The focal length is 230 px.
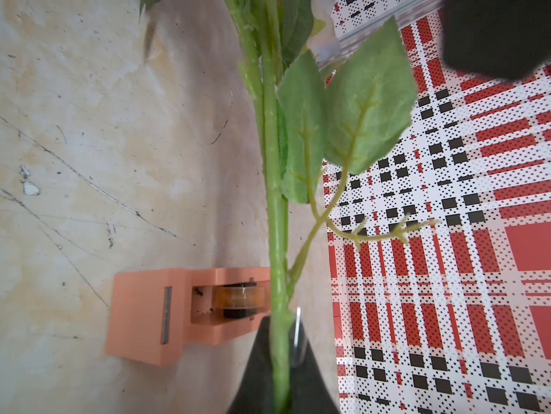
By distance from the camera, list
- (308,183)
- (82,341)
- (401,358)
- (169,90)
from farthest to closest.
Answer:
(401,358)
(169,90)
(82,341)
(308,183)

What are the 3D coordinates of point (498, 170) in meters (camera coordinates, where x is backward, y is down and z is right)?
(-0.406, -0.061, 0.400)

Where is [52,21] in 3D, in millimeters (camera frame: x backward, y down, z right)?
(-149, -111, -144)

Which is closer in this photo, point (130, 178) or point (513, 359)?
point (130, 178)

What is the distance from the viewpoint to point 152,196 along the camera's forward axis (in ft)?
0.616

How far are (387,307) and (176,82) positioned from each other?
49.9 centimetres

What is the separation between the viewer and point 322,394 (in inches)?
2.44

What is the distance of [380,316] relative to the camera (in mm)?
466

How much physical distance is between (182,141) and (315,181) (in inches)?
6.76

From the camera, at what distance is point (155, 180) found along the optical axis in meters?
0.192

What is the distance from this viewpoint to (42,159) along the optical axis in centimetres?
13.5

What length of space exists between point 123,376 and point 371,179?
1.742ft

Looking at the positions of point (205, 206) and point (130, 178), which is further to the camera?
point (205, 206)

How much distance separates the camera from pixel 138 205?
17.7 centimetres

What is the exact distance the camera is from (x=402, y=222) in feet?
1.510

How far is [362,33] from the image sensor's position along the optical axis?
1.920 ft

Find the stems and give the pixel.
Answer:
(276, 214)

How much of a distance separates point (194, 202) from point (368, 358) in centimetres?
45.5
